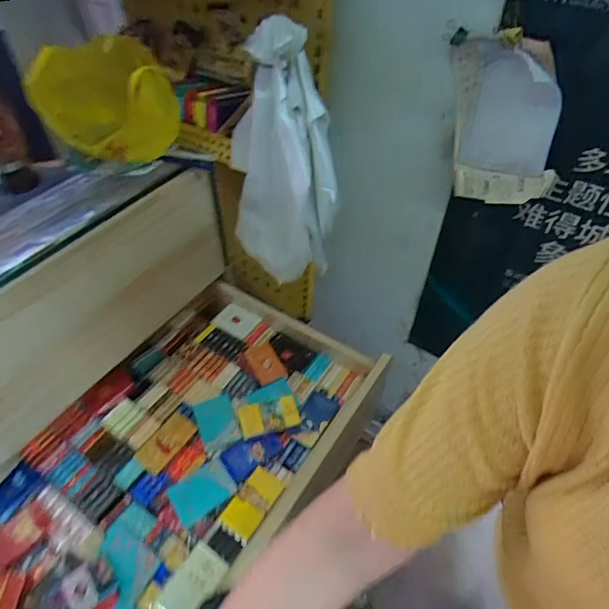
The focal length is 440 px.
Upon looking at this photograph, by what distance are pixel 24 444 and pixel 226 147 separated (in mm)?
615

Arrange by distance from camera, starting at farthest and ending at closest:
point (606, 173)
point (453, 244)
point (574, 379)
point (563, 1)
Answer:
point (453, 244), point (606, 173), point (563, 1), point (574, 379)

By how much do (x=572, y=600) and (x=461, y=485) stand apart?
113 mm

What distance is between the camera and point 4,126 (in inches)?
25.84

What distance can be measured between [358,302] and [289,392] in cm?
34.3

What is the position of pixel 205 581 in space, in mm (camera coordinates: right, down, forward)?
(-137, 384, 608)

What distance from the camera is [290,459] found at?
0.760 meters

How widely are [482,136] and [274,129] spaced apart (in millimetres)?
296

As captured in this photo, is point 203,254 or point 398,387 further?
point 398,387

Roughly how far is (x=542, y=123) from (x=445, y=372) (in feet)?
1.549

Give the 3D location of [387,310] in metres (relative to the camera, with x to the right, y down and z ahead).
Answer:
(0.205, 0.014, 1.098)

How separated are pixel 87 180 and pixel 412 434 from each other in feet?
2.229

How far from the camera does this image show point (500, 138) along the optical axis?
637mm

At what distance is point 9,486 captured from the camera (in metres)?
0.703

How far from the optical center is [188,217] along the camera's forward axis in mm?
815

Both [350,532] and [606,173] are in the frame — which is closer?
[350,532]

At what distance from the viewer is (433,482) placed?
283mm

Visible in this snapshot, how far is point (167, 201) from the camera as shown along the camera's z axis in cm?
76.5

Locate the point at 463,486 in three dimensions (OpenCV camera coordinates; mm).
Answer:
(100, 115, 281)

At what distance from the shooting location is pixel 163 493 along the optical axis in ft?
2.333

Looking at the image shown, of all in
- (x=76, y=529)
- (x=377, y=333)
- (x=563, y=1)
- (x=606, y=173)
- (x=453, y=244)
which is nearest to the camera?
(x=563, y=1)

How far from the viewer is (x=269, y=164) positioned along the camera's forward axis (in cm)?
68.1

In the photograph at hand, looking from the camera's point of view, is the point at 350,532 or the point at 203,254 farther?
the point at 203,254
